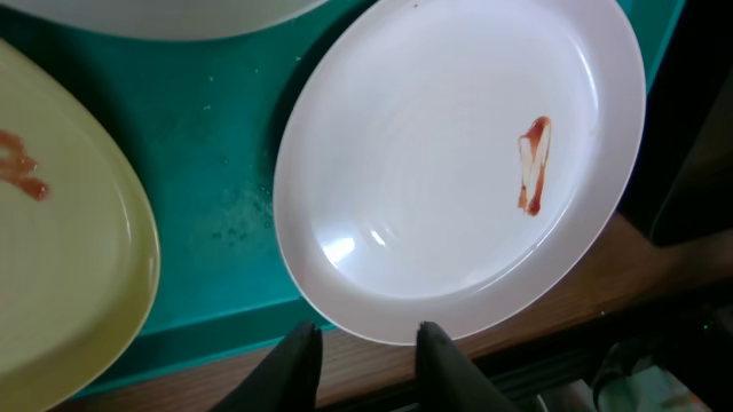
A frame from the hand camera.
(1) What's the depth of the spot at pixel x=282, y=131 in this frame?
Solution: 0.155m
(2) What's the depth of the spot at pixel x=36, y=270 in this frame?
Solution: 0.148m
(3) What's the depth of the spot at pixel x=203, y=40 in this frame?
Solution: 0.129m
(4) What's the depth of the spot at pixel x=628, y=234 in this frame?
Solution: 0.279m
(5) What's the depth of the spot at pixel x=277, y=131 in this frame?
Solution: 0.154m
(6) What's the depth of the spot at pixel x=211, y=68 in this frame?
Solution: 0.134m
